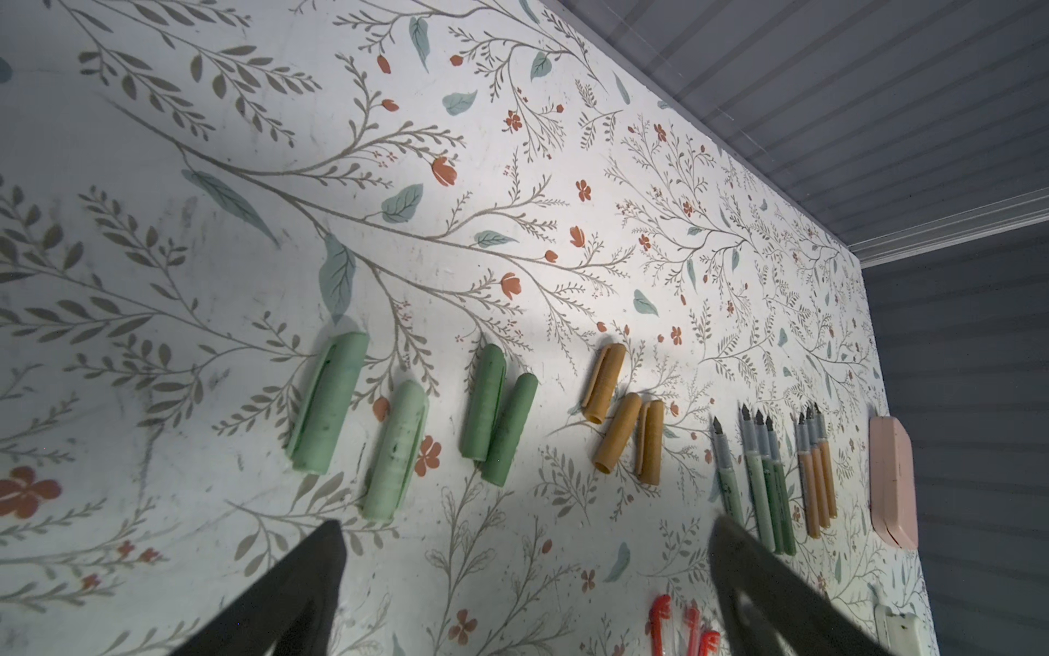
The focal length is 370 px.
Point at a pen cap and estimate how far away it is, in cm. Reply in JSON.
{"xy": [329, 392], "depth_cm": 15.5}
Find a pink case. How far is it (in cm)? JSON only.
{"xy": [894, 509], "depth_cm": 48.2}
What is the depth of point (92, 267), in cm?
12.9
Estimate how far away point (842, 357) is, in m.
0.549
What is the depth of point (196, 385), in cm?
13.9
